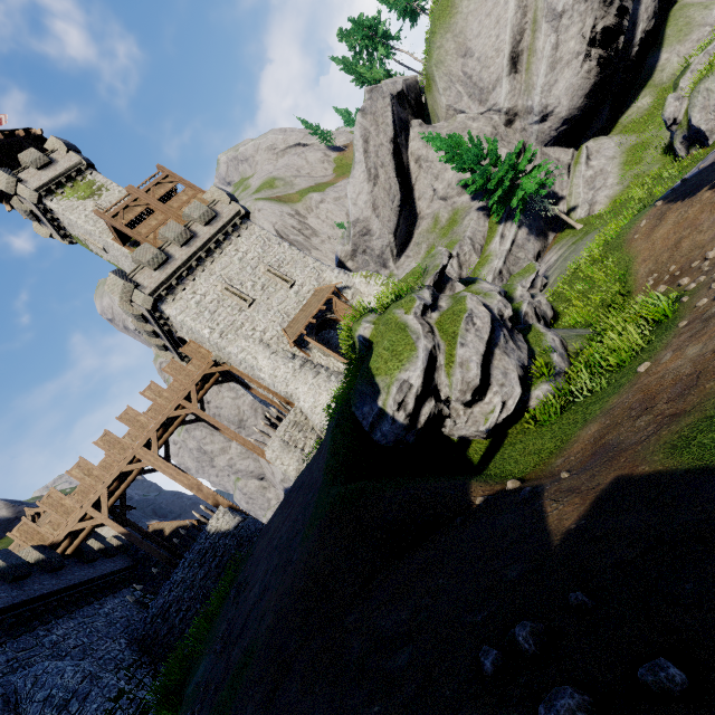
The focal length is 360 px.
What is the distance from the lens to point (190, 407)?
81.5ft

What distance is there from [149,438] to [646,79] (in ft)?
159

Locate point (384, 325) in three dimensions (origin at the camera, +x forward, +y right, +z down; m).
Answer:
(11.66, 0.89, -1.04)

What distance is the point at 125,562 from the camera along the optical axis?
87.4 feet

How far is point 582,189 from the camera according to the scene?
96.1 ft

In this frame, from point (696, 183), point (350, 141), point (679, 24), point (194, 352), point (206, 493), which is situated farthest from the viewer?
point (350, 141)

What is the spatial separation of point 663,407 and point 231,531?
881 inches

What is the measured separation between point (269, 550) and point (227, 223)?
76.3ft

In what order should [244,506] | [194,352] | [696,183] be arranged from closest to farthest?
1. [696,183]
2. [194,352]
3. [244,506]

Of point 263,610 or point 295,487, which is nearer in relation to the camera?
point 263,610

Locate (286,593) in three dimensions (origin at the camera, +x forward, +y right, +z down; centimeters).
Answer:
(786, -156, 520)

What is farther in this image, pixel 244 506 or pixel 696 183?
pixel 244 506

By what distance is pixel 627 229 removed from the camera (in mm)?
17703

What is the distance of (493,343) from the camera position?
1054cm

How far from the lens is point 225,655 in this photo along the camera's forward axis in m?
9.21

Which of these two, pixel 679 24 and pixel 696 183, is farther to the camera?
pixel 679 24

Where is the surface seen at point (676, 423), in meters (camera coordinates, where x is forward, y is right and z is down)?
(5.27, 4.70, 0.98)

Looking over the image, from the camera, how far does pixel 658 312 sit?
32.4 ft

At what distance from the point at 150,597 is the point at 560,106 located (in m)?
47.9

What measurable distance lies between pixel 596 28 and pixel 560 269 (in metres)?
19.2

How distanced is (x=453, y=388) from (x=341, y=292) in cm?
1853

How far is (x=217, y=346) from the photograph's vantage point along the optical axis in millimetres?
24641

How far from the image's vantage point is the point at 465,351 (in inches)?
383
